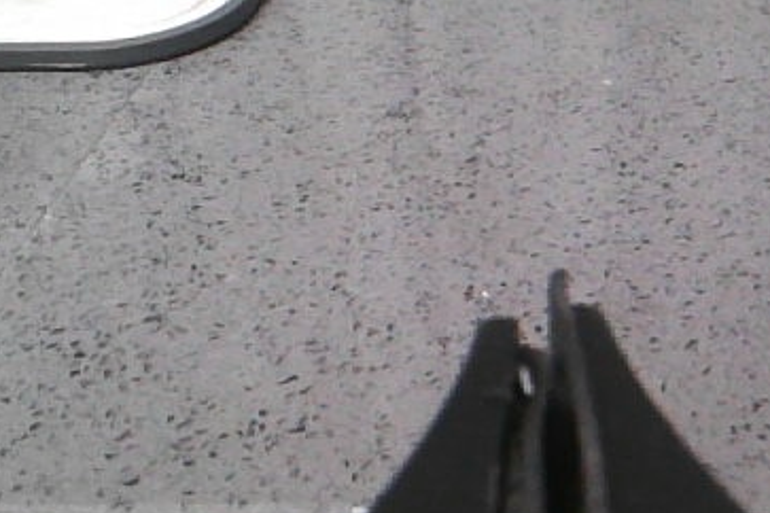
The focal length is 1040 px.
**Operator question: is the white cutting board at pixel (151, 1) to the gripper's left in this view?
(A) Yes
(B) No**
A

**Could you estimate how far the white cutting board is from the camera?
(A) 66.3cm
(B) 116.7cm
(C) 21.4cm
(D) 37.7cm**
D

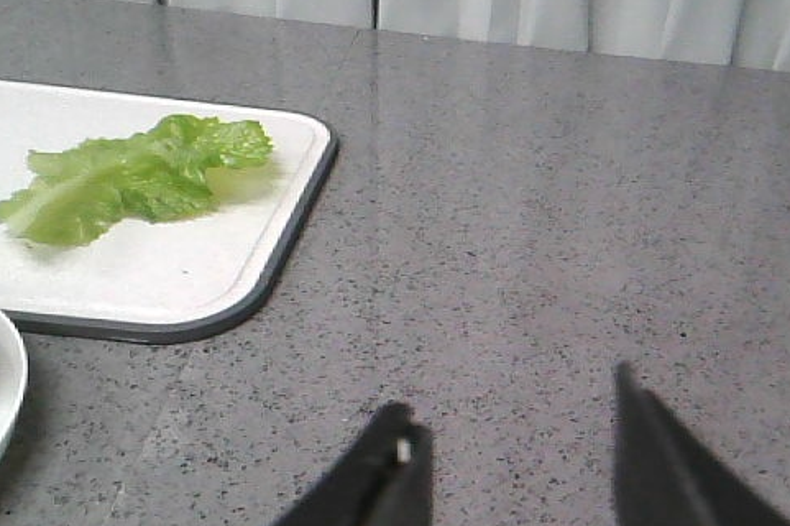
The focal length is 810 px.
**Operator question: is the white cutting board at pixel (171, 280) to the gripper's left in this view?
(A) No
(B) Yes**
B

**Could you estimate how far the white cutting board is from the camera?
(A) 62.2cm
(B) 40.6cm**
B

